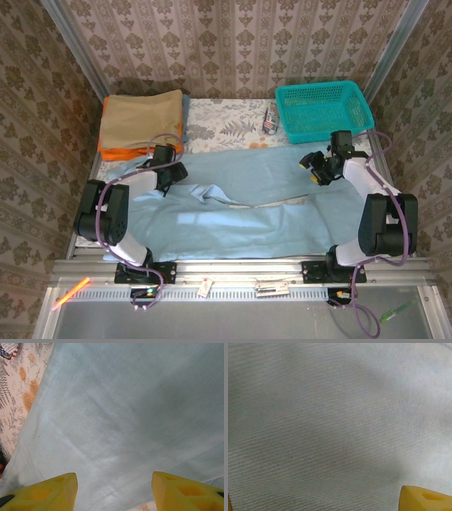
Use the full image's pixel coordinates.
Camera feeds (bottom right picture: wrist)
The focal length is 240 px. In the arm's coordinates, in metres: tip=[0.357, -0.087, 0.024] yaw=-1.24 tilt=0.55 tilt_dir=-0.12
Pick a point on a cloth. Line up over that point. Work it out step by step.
Cloth: at (305, 387)
Where the gripper would land: (308, 496)
Error right in the image ≈ -0.002 m
Error up in the image ≈ 0.044 m
Image right, in the arm's axes = (cos(yaw), sin(yaw)) = (cos(-1.24), sin(-1.24)) = (0.325, -0.946)
Image up, in the arm's axes = (-sin(yaw), cos(yaw)) = (0.946, 0.325)
Move = error right × image right + error up × image up = -0.002 × (0.325, -0.946) + 0.044 × (0.946, 0.325) = (0.041, 0.016) m
Goal = tip + move = (0.357, -0.087) + (0.041, 0.016) = (0.398, -0.071) m
Distance to move = √(0.041² + 0.016²) = 0.044 m
Lined up before the move (within 0.02 m)? 0.044 ≥ 0.02, so no
